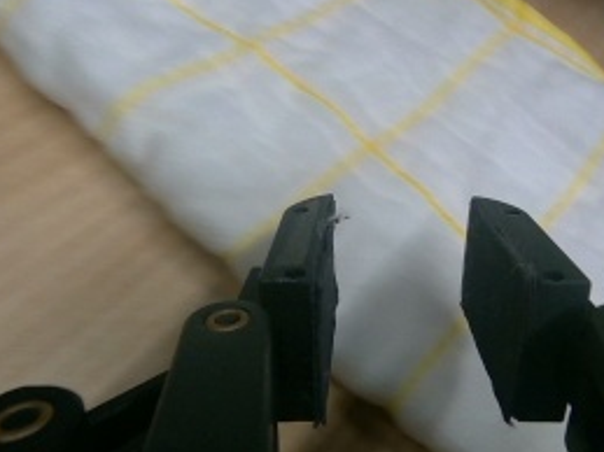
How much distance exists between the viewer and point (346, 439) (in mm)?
104

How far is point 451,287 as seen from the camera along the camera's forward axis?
0.125 meters

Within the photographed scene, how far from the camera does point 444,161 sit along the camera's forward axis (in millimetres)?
145

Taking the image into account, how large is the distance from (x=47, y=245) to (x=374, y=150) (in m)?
0.085

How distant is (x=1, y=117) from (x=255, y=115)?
2.48 inches

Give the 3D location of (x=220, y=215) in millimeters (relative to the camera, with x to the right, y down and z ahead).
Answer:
(-19, -3, 123)

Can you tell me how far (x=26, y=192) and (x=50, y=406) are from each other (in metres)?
0.078

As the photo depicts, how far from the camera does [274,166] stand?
13.1cm

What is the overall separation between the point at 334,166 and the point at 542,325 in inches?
3.11

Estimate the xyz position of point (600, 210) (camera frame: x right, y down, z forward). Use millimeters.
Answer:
(87, -4, 140)

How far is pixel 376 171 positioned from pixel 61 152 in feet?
0.264

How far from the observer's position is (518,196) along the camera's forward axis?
5.55 inches

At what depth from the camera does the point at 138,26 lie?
14.4 centimetres

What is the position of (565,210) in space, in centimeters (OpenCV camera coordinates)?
(7.6, -0.4, 13.9)

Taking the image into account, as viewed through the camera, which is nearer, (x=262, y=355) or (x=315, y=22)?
(x=262, y=355)

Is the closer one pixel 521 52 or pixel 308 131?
pixel 308 131

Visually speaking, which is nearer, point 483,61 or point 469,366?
point 469,366

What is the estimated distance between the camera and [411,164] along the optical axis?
0.143m

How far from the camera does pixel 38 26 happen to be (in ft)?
0.452

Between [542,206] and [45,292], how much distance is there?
0.128m

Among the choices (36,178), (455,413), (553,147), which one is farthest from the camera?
(553,147)

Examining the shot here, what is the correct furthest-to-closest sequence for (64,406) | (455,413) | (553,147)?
(553,147) > (455,413) > (64,406)

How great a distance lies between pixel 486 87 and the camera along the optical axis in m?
0.163
